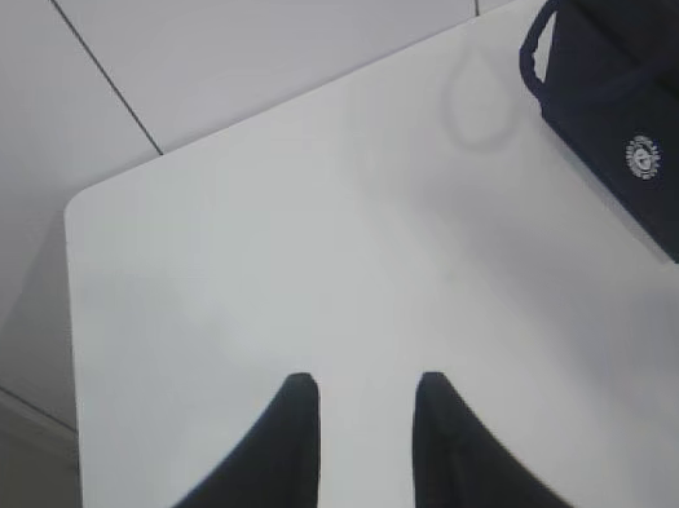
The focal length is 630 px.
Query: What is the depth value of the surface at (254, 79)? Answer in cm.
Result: The camera is 74.0 cm from the surface at (254, 79).
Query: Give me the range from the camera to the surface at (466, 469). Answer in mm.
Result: Around 83 mm.
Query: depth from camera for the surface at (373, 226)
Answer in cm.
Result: It's roughly 62.6 cm from the lens.
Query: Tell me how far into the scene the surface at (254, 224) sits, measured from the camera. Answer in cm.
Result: Around 67.4 cm.
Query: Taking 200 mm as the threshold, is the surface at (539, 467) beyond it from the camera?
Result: yes
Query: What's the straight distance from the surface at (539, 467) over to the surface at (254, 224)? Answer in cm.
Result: approx 36.7 cm
